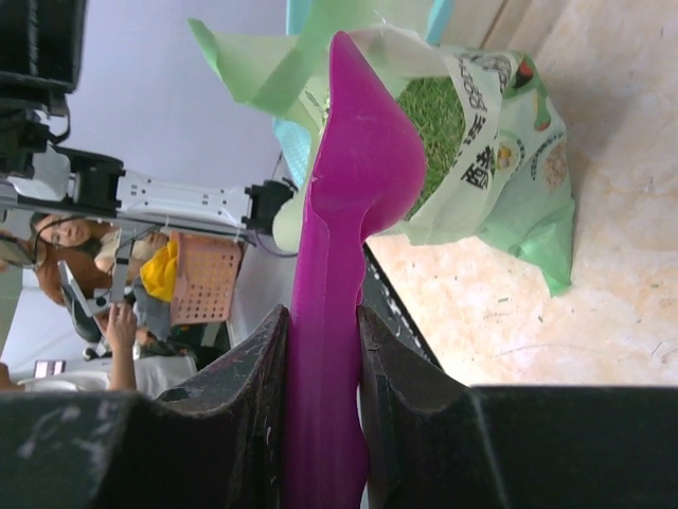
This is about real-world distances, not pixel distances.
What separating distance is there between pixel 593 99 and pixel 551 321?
0.646 feet

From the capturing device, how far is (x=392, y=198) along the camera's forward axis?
0.156m

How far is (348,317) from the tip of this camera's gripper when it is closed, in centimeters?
2.4

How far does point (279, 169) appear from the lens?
3.250 feet

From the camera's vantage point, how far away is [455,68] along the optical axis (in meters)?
0.196

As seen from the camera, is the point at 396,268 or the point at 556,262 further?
the point at 396,268

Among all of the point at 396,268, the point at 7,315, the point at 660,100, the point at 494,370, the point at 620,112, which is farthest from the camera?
the point at 7,315

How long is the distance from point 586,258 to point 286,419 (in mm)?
328

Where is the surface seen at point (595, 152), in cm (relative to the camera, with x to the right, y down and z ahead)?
(21.8, -9.0, 34.8)

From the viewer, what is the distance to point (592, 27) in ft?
1.189

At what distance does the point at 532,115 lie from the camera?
29.7cm

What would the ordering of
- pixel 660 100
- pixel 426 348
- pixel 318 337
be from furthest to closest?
pixel 426 348, pixel 660 100, pixel 318 337

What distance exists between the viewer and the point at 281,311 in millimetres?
135

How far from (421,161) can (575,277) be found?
0.261m

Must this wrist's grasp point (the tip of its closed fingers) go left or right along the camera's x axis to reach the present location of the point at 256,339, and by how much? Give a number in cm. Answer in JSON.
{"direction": "left", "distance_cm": 1.8}

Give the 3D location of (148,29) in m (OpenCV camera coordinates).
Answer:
(-0.341, -0.411, 0.737)

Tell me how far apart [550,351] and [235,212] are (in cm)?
48.0

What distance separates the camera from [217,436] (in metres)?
0.047

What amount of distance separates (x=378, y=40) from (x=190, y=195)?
50.8 centimetres

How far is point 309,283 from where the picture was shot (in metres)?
0.132

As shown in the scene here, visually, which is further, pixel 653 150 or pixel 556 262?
pixel 556 262

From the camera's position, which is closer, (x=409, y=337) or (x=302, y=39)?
(x=302, y=39)

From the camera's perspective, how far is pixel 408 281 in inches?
21.35

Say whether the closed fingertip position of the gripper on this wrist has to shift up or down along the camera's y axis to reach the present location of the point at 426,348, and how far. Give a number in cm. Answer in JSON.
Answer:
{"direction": "down", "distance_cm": 8.9}

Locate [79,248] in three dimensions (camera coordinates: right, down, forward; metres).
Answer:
(-0.950, -0.034, 1.509)

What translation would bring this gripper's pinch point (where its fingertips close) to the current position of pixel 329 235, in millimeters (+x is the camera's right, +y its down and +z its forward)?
(1, -28, -7)

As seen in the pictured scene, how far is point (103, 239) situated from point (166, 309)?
66.5 cm
